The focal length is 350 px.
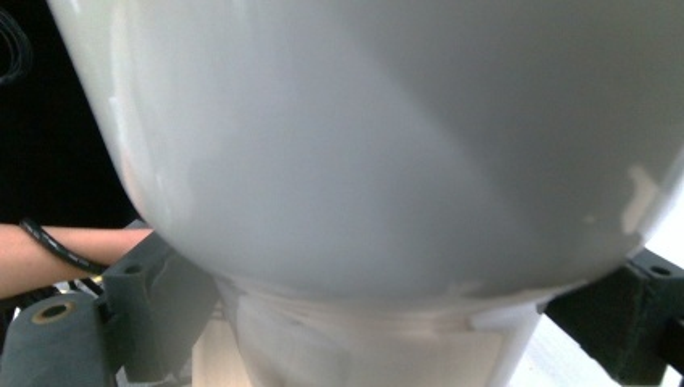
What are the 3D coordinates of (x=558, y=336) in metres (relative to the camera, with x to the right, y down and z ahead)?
(0.185, 0.122, 0.296)

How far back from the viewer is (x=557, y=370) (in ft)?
0.901

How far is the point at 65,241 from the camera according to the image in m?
0.375

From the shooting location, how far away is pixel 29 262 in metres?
0.355

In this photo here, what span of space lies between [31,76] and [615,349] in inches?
56.55

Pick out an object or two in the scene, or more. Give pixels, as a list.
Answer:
- tumbler (363, 162)

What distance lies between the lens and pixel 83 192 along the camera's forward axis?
4.260 feet

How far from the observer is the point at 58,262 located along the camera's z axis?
0.368 meters

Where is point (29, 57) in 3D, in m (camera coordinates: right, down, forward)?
(-0.897, -0.392, 1.004)

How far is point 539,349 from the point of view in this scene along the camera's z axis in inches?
11.37

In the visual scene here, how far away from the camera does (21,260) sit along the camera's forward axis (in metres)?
0.351

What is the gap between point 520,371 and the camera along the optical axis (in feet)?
0.915
